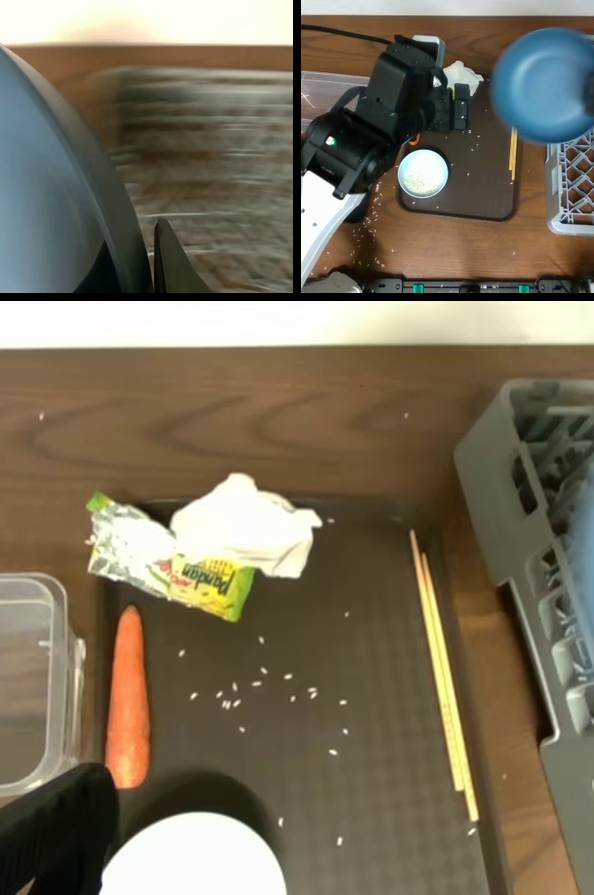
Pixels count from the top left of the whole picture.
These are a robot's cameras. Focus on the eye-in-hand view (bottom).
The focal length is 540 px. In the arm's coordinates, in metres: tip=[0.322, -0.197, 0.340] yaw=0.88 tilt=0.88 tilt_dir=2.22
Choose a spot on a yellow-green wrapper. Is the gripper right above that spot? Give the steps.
Yellow-green wrapper: pixel (165, 565)
Spot straight below the gripper: (242, 811)
Gap right in the picture ~ -0.079 m
Gap up in the picture ~ 0.184 m
Picture right, in the arm's axes = (cos(yaw), sin(yaw)) = (cos(0.88), sin(0.88)) = (0.637, 0.771)
Picture up, in the arm's axes = (-sin(yaw), cos(yaw)) = (-0.771, 0.637)
Move = gap right * picture right + gap up * picture up = -0.079 * (0.637, 0.771) + 0.184 * (-0.771, 0.637) = (-0.192, 0.056) m
Target = tip + move = (0.322, -0.197) + (-0.192, 0.056) = (0.130, -0.141) m
Distance to move = sqrt((-0.192)**2 + 0.056**2) = 0.200 m
Lined up (within 0.02 m)? 0.200 >= 0.02, so no
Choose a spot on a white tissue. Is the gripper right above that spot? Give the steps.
White tissue: pixel (256, 524)
Spot straight below the gripper: (242, 811)
Gap right in the picture ~ -0.011 m (measured in the arm's xy plane; from this camera angle, the point appears right of the landing spot)
Gap up in the picture ~ 0.226 m
Picture right, in the arm's axes = (cos(yaw), sin(yaw)) = (cos(0.88), sin(0.88)) = (0.637, 0.771)
Picture up, in the arm's axes = (-sin(yaw), cos(yaw)) = (-0.771, 0.637)
Move = gap right * picture right + gap up * picture up = -0.011 * (0.637, 0.771) + 0.226 * (-0.771, 0.637) = (-0.181, 0.135) m
Target = tip + move = (0.322, -0.197) + (-0.181, 0.135) = (0.141, -0.062) m
Distance to move = sqrt((-0.181)**2 + 0.135**2) = 0.226 m
Lined up (within 0.02 m)? 0.226 >= 0.02, so no
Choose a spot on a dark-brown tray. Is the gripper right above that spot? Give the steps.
Dark-brown tray: pixel (330, 745)
Spot straight below the gripper: (242, 811)
Gap right in the picture ~ 0.066 m
Gap up in the picture ~ 0.051 m
Picture right, in the arm's axes = (cos(yaw), sin(yaw)) = (cos(0.88), sin(0.88)) = (0.637, 0.771)
Picture up, in the arm's axes = (-sin(yaw), cos(yaw)) = (-0.771, 0.637)
Move = gap right * picture right + gap up * picture up = 0.066 * (0.637, 0.771) + 0.051 * (-0.771, 0.637) = (0.003, 0.083) m
Target = tip + move = (0.322, -0.197) + (0.003, 0.083) = (0.325, -0.114) m
Distance to move = sqrt(0.003**2 + 0.083**2) = 0.083 m
Lined up (within 0.02 m)? 0.083 >= 0.02, so no
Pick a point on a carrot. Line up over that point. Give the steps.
Carrot: pixel (127, 697)
Spot straight below the gripper: (242, 811)
Gap right in the picture ~ -0.090 m
Gap up in the picture ~ 0.075 m
Picture right, in the arm's axes = (cos(yaw), sin(yaw)) = (cos(0.88), sin(0.88)) = (0.637, 0.771)
Picture up, in the arm's axes = (-sin(yaw), cos(yaw)) = (-0.771, 0.637)
Move = gap right * picture right + gap up * picture up = -0.090 * (0.637, 0.771) + 0.075 * (-0.771, 0.637) = (-0.115, -0.022) m
Target = tip + move = (0.322, -0.197) + (-0.115, -0.022) = (0.207, -0.219) m
Distance to move = sqrt((-0.115)**2 + (-0.022)**2) = 0.117 m
Already lined up (within 0.02 m)? 0.117 >= 0.02, so no
